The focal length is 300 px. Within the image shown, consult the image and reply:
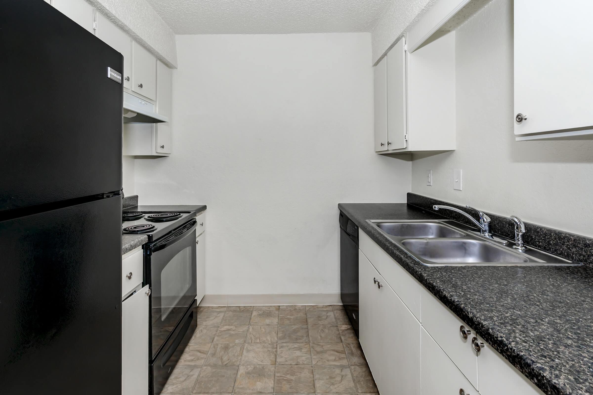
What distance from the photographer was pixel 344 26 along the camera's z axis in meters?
2.50

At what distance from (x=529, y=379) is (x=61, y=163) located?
3.27ft

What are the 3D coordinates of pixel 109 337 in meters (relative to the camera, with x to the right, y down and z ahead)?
(-0.52, 0.39, 0.85)

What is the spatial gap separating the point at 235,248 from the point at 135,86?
1490 millimetres

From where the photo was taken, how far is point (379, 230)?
161 cm

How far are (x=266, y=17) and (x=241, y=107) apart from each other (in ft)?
2.36

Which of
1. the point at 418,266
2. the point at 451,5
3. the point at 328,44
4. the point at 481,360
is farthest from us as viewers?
the point at 328,44

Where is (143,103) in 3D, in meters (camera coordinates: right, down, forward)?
(-1.08, -0.66, 2.13)

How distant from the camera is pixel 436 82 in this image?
76.4 inches

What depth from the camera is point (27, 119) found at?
55cm

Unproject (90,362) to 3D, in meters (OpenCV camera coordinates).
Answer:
(-0.51, 0.41, 0.75)

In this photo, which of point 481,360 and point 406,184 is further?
point 406,184

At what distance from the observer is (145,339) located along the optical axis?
4.82 feet

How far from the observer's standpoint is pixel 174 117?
8.70ft

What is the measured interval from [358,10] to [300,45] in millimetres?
572

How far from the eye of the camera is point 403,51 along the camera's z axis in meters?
1.98

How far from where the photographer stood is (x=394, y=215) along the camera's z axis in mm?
2086

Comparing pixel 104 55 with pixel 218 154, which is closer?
pixel 104 55

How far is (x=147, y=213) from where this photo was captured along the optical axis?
229cm

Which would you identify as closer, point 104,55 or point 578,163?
point 104,55

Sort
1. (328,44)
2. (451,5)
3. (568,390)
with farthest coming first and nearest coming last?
(328,44) > (451,5) > (568,390)

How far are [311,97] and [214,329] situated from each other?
2.06 m

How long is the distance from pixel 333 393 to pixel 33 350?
1.48m
